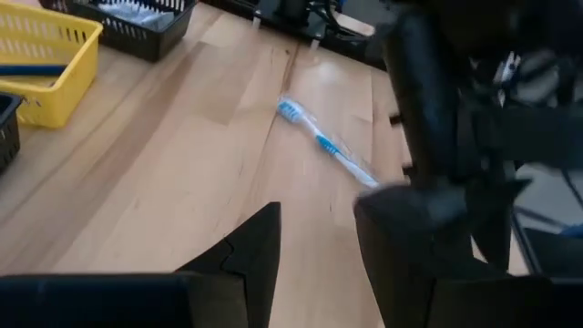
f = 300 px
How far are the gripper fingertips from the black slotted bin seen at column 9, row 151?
Distance is 26.5 cm.
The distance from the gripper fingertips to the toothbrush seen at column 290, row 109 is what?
roughly 27.9 cm
